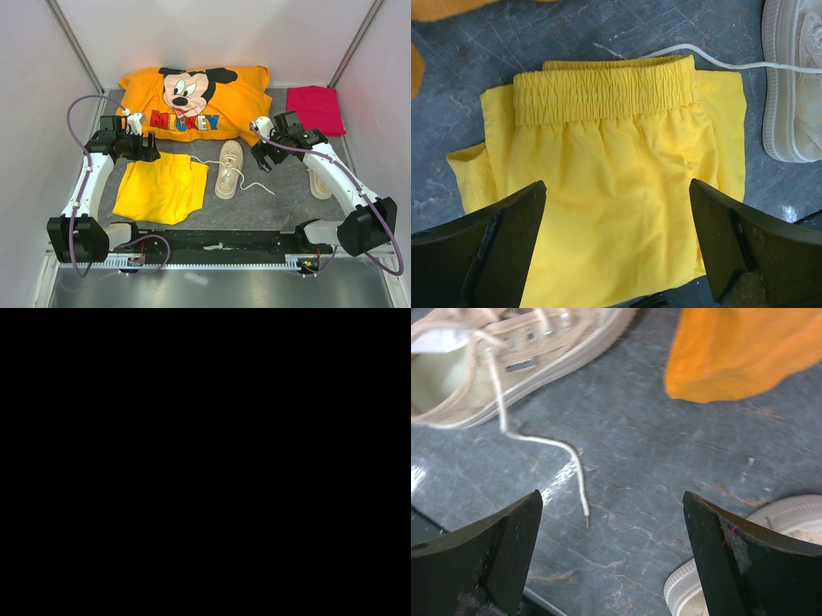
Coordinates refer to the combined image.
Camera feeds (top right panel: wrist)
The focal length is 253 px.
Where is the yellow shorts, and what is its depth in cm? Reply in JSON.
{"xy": [616, 148], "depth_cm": 26.8}
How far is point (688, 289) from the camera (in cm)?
36.7
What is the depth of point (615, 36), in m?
0.273
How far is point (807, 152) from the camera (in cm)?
30.8
